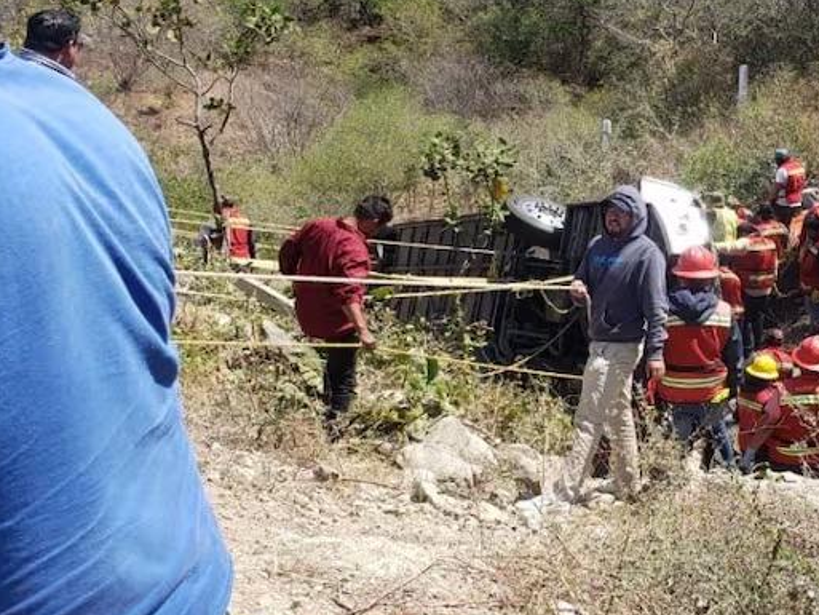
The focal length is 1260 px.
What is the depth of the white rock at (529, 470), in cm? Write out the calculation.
Edges: (498, 461), (563, 461)
Actual span ≈ 31.0 cm
Apparent span = 563 − 498 = 65 px
Depth = focal length × actual span / apparent span = 1260 × 31.0 / 65 = 600.9 cm
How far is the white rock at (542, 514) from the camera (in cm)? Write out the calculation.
Edges: (518, 521), (570, 502)
Actual span ≈ 22.2 cm
Apparent span = √((570 − 518)² + (521 − 502)²) = 55 px
Depth = focal length × actual span / apparent span = 1260 × 22.2 / 55 = 508.6 cm
